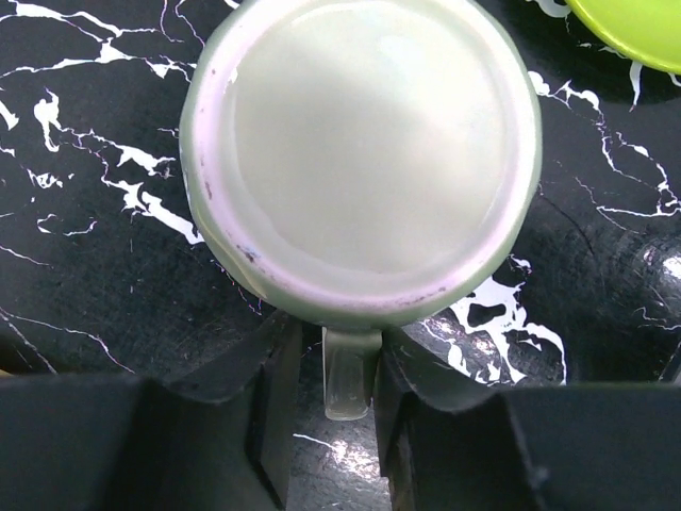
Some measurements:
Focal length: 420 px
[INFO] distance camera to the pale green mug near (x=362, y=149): 8.8 cm.
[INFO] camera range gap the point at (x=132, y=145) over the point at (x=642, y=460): 13.5 cm.
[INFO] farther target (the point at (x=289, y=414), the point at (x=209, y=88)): The point at (x=289, y=414).
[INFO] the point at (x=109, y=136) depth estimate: 16.5 cm.
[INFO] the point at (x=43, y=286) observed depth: 16.6 cm.
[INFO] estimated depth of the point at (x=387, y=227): 8.8 cm.
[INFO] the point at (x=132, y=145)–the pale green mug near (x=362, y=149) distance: 12.0 cm.
